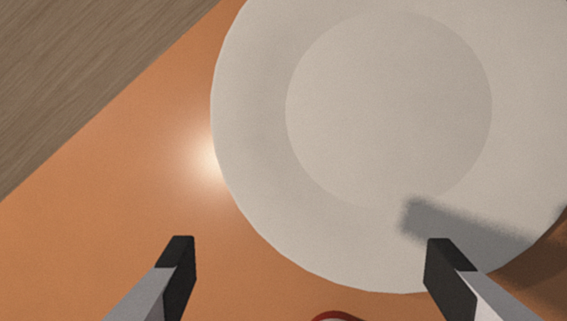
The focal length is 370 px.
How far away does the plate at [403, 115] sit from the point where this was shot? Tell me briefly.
0.282 m from the camera.
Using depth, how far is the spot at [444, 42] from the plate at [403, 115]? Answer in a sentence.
It's about 0.062 m.
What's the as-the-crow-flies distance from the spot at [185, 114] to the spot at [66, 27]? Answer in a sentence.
It comes to 1.101 m.
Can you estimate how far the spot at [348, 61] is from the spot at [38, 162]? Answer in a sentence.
My estimate is 1.232 m.
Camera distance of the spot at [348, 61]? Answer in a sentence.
Its depth is about 0.289 m.
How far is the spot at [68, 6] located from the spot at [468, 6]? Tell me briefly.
Around 1.264 m.
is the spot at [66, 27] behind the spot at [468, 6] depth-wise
Yes.
